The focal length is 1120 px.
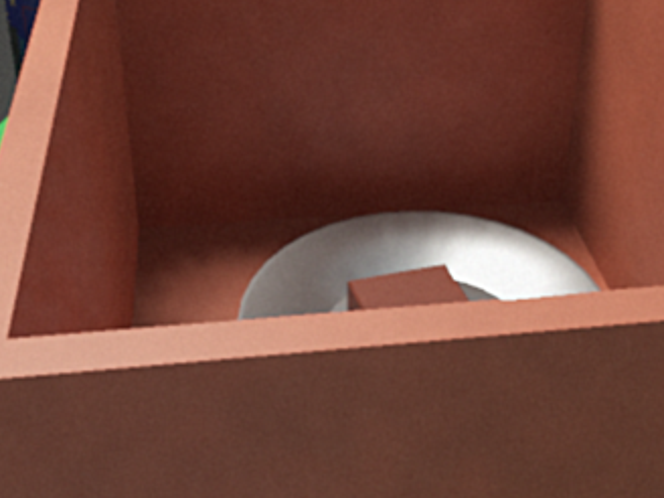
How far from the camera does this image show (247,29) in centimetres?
63.6

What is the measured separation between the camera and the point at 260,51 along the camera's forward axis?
64.5cm

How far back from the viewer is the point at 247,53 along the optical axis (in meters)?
0.645

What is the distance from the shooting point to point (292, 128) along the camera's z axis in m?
0.676

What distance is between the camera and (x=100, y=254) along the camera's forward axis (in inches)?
19.13

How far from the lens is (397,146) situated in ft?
2.270

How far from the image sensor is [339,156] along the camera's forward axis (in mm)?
691
